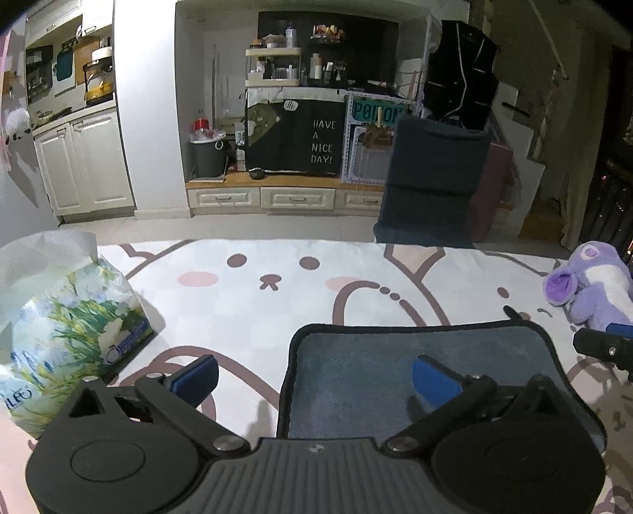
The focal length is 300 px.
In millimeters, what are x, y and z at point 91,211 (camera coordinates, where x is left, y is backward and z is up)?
(1770, -1783, 608)

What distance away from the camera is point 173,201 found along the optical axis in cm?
180.5

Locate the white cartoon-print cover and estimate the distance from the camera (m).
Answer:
[276, 316], 0.288 m

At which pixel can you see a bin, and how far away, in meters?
(208, 154), 1.668 meters

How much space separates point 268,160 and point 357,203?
64.8 centimetres

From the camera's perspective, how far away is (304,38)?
1.29m

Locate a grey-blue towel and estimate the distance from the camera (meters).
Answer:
(376,363), 0.242 meters

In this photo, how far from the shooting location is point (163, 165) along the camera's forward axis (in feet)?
5.31

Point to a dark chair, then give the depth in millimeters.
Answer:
(431,178), 913 millimeters

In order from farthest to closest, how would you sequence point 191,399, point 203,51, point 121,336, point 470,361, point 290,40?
point 203,51 → point 290,40 → point 470,361 → point 121,336 → point 191,399

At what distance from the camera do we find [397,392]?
22.1cm

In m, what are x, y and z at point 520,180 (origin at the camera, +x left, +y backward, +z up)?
(-1.539, -1.721, 0.810)

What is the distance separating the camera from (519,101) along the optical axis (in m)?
1.32

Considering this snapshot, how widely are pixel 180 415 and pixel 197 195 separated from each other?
1.99m

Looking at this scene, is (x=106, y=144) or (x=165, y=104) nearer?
(x=165, y=104)

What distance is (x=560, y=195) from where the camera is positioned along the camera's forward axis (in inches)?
79.82

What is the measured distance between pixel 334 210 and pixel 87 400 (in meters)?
1.93

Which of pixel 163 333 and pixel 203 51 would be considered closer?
pixel 163 333

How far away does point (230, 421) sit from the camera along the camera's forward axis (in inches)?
8.03

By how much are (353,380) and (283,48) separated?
5.944ft

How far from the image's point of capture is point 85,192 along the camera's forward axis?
166.7 cm

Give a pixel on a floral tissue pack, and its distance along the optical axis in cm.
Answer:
[67,328], 16.8 cm
